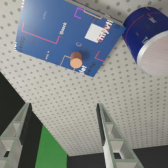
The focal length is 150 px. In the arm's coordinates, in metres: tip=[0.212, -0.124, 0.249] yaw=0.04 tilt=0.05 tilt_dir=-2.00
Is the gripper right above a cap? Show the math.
Cap: pixel (76, 60)
Where the gripper would land: (69, 39)
Gap right in the picture ≈ 0.015 m
Gap up in the picture ≈ -0.030 m
Picture right, in the arm's axes = (cos(yaw), sin(yaw)) = (cos(0.04), sin(0.04)) = (0.999, 0.040)
Picture up, in the arm's axes = (-sin(yaw), cos(yaw)) = (-0.040, 0.999)
Move = gap right × picture right + gap up × picture up = 0.015 × (0.999, 0.040) + (-0.030) × (-0.040, 0.999) = (0.016, -0.029) m
Goal = tip + move = (0.212, -0.124) + (0.016, -0.029) = (0.228, -0.153) m
Length of the move = √(0.016² + (-0.029)²) = 0.033 m
Lined up (within 0.02 m)? 0.033 ≥ 0.02, so no
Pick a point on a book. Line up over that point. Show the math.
Book: pixel (66, 33)
Where the gripper would land: (69, 39)
Gap right in the picture ≈ -0.005 m
Gap up in the picture ≈ 0.010 m
Picture right, in the arm's axes = (cos(yaw), sin(yaw)) = (cos(0.04), sin(0.04)) = (0.999, 0.040)
Picture up, in the arm's axes = (-sin(yaw), cos(yaw)) = (-0.040, 0.999)
Move = gap right × picture right + gap up × picture up = -0.005 × (0.999, 0.040) + 0.010 × (-0.040, 0.999) = (-0.005, 0.010) m
Goal = tip + move = (0.212, -0.124) + (-0.005, 0.010) = (0.207, -0.114) m
Length of the move = √((-0.005)² + 0.010²) = 0.011 m
Already lined up (within 0.02 m)? 0.011 < 0.02, so yes
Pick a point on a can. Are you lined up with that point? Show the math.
Can: pixel (152, 41)
Where the gripper would land: (69, 39)
Gap right in the picture ≈ 0.112 m
Gap up in the picture ≈ 0.036 m
Picture right, in the arm's axes = (cos(yaw), sin(yaw)) = (cos(0.04), sin(0.04)) = (0.999, 0.040)
Picture up, in the arm's axes = (-sin(yaw), cos(yaw)) = (-0.040, 0.999)
Move = gap right × picture right + gap up × picture up = 0.112 × (0.999, 0.040) + 0.036 × (-0.040, 0.999) = (0.110, 0.040) m
Goal = tip + move = (0.212, -0.124) + (0.110, 0.040) = (0.322, -0.084) m
Length of the move = √(0.110² + 0.040²) = 0.117 m
Lined up (within 0.02 m)? 0.117 ≥ 0.02, so no
